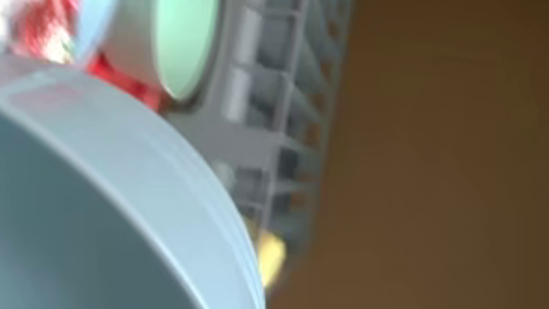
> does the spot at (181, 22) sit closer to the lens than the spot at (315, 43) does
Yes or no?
Yes
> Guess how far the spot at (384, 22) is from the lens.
41 inches
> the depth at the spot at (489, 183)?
41 inches
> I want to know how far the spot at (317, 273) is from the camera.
42 inches
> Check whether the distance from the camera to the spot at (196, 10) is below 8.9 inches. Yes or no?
No
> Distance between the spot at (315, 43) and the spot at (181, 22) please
16 inches
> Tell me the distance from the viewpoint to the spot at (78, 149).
3 inches
